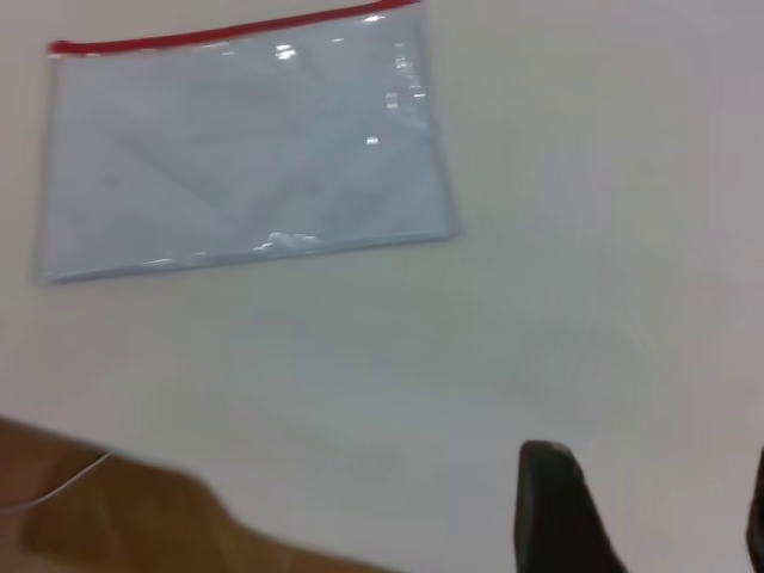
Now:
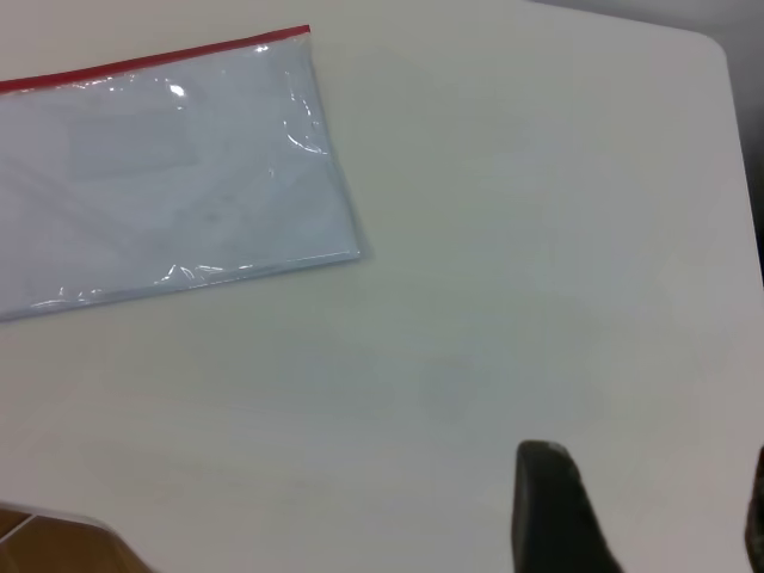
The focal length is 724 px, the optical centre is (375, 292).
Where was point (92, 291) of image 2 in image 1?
[197, 254]
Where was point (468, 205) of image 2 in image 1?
[567, 192]
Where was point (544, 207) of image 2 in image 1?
[648, 198]
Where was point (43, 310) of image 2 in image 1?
[153, 266]
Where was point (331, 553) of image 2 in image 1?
[402, 523]
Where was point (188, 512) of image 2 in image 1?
[272, 469]
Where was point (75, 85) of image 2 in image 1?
[193, 47]
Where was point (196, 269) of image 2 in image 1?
[295, 238]
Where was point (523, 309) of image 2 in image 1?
[614, 303]
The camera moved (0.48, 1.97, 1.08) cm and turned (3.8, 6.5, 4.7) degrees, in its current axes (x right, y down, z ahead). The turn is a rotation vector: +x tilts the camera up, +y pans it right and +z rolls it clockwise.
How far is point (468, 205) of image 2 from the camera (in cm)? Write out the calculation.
Same point in image 1: (567, 192)
Lens distortion: small
Corrected for the turn = (567, 192) rotated by (-3.8, -6.5, -4.7) degrees = (474, 231)
Parallax in y = 231 - 205 = 26 px
Pixels from centre = 231 - 292 = -61 px
Depth = (focal length * move down - pixels from centre * move ahead) / parallax = (724 * 1.97 - (-61) * 1.08) / 26 = (1426.28 - (-65.88)) / 26 = 1492.16 / 26 = 57.4 cm
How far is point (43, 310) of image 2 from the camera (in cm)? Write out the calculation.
Same point in image 1: (153, 266)
Lens distortion: small
Corrected for the turn = (153, 266) rotated by (-3.8, -6.5, -4.7) degrees = (60, 337)
Parallax in y = 337 - 310 = 27 px
Pixels from centre = 337 - 292 = 45 px
Depth = (focal length * move down - pixels from centre * move ahead) / parallax = (724 * 1.97 - 45 * 1.08) / 27 = (1426.28 - 48.6) / 27 = 1377.68 / 27 = 51.0 cm
